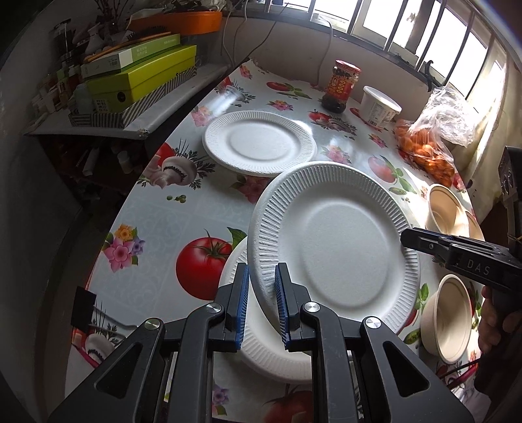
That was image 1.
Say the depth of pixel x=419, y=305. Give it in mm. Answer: About 196 mm.
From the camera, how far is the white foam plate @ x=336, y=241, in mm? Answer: Close to 158 mm.
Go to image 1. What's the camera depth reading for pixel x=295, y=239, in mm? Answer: 150 mm.
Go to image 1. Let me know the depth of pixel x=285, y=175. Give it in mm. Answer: I'd say 159 mm.
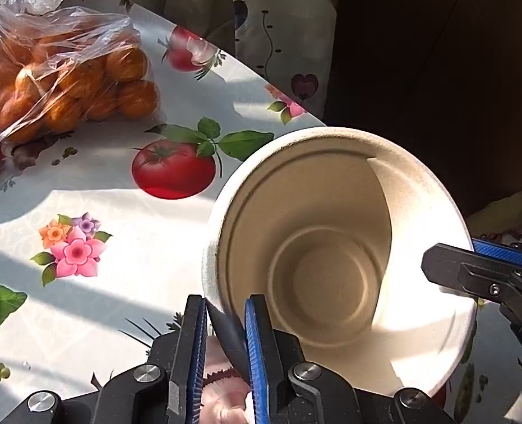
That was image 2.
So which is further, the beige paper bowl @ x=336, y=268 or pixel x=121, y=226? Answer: Pixel x=121, y=226.
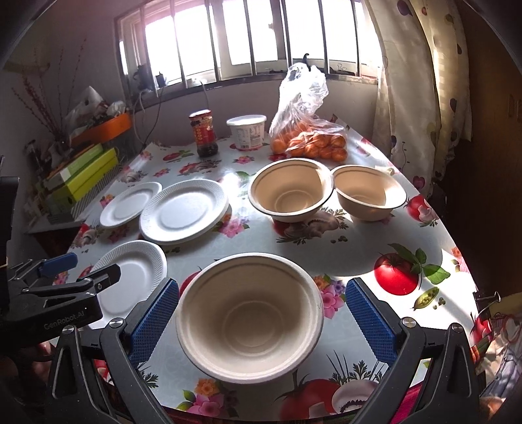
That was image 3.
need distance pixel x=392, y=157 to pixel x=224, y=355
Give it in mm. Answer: 645 mm or so.
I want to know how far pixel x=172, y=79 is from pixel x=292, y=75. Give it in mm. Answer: It's about 564 mm.
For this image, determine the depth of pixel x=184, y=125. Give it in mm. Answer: 696 mm from the camera.
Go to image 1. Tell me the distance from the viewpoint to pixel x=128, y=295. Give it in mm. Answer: Somewhere near 162 mm.
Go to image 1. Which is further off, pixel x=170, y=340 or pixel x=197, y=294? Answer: It would be pixel x=197, y=294.
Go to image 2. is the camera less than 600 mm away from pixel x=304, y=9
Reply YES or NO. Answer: YES
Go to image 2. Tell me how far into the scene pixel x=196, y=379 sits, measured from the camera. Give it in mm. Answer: Its depth is about 79 mm.
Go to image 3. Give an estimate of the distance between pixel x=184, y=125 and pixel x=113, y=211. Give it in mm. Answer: It comes to 472 mm.
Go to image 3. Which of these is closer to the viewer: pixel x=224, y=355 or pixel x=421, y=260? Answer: That would be pixel x=224, y=355.
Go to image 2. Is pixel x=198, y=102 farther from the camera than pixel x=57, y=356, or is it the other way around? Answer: Pixel x=198, y=102 is further away.
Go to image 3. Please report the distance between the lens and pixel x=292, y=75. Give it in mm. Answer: Roughly 407 mm.
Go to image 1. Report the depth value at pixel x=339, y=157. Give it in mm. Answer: Roughly 321 mm from the viewpoint.
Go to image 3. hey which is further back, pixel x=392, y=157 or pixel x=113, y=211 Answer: My answer is pixel x=392, y=157.
